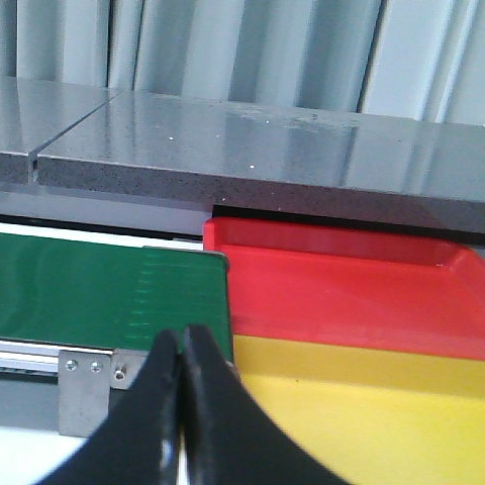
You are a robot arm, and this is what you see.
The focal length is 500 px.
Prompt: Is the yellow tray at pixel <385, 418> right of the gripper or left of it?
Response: right

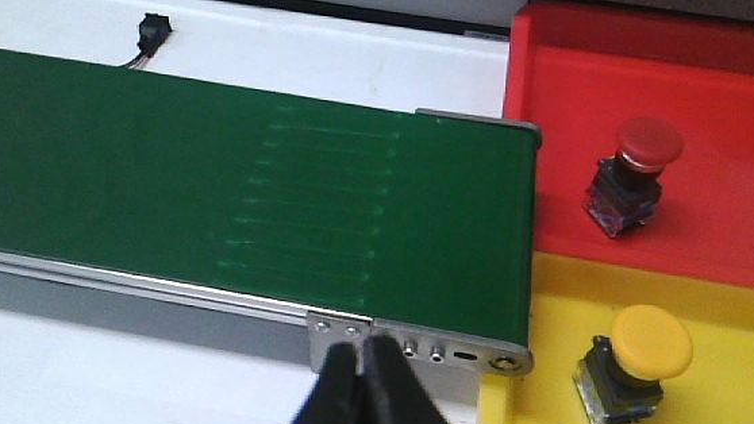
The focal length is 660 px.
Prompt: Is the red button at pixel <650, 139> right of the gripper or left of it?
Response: right

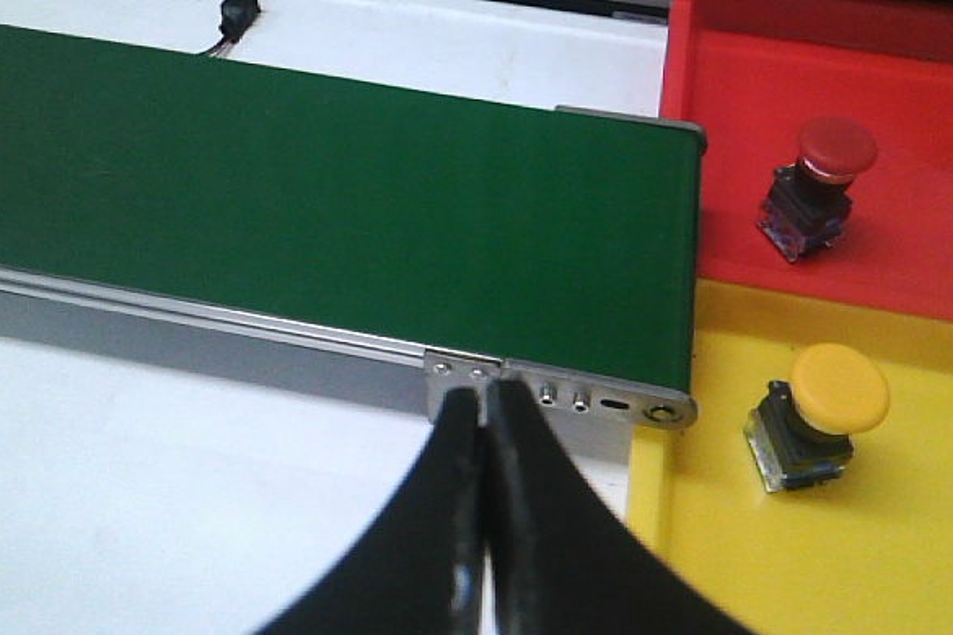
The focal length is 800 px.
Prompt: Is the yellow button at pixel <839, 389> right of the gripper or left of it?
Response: right

